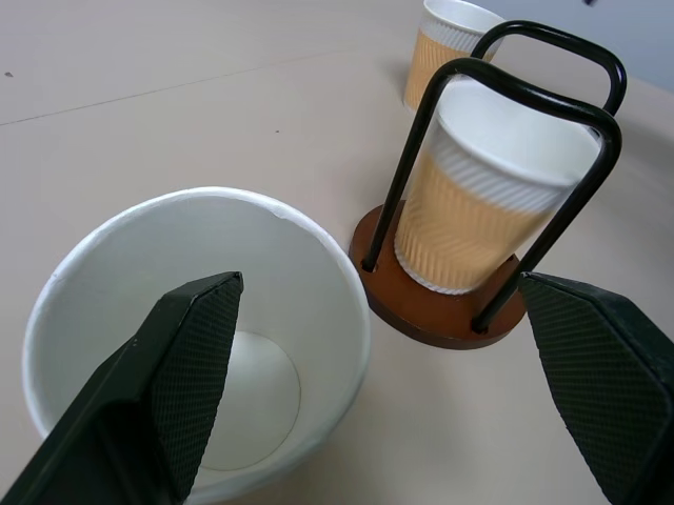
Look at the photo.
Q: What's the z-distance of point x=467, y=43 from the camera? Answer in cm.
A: Point x=467, y=43 sits 30.7 centimetres from the camera.
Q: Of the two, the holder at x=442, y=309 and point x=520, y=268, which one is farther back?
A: Of the holder at x=442, y=309 and point x=520, y=268, the one with the larger depth is the holder at x=442, y=309.
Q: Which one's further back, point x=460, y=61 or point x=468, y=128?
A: In terms of distance to the camera, between point x=460, y=61 and point x=468, y=128 the larger belongs to point x=468, y=128.
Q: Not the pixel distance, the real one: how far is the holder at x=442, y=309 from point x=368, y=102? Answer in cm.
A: The segment joining the holder at x=442, y=309 and point x=368, y=102 has a length of 22.3 centimetres.
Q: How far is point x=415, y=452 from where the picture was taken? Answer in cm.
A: Point x=415, y=452 has a depth from the camera of 17.0 centimetres.
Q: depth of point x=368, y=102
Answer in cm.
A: Point x=368, y=102 appears at a camera distance of 36.4 centimetres.
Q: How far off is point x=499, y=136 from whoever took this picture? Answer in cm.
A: Point x=499, y=136 is at a depth of 15.9 centimetres.
